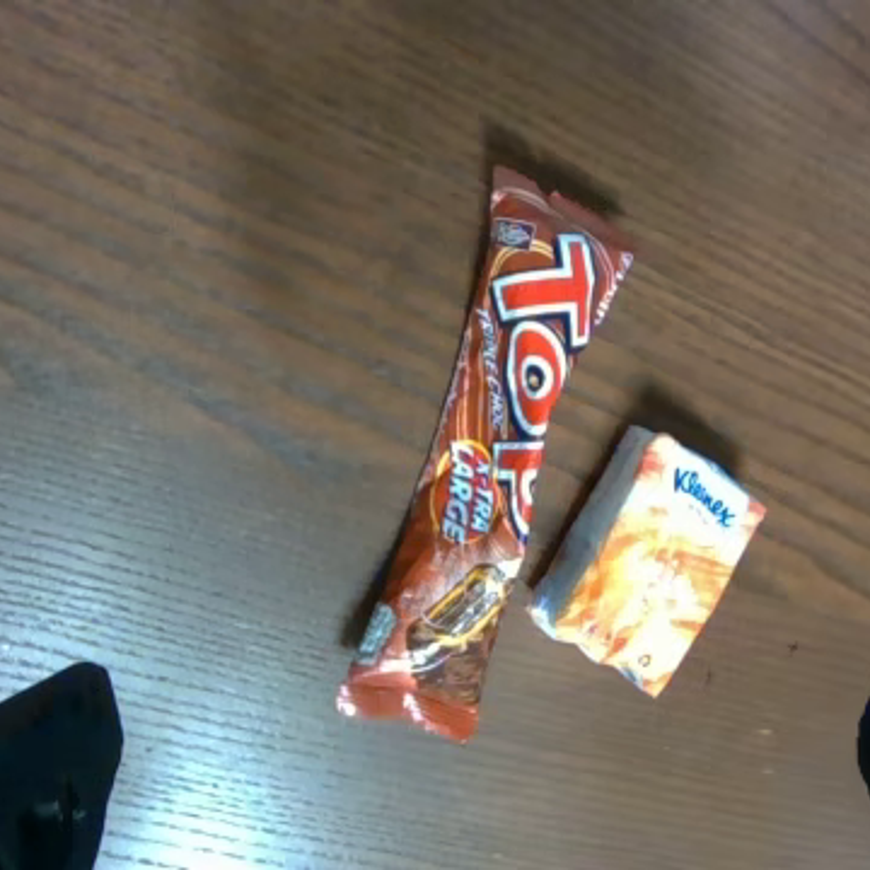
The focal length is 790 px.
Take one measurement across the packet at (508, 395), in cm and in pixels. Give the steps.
True span ≈ 17.0 cm
Opposite edges: (411, 721), (567, 200)
Span in pixels = √((567 − 411)² + (721 − 200)²) = 544 px
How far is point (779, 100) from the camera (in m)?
0.275
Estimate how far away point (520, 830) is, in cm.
28.5
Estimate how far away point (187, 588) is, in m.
0.240
